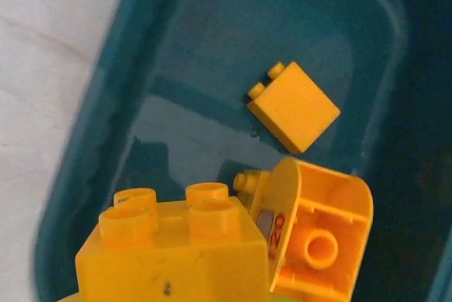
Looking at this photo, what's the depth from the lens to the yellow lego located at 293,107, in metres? 0.197 m
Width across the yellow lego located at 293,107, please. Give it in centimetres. 3.9 cm
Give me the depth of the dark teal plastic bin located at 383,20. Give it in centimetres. 21.8 cm
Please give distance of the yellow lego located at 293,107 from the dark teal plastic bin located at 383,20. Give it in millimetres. 84 mm
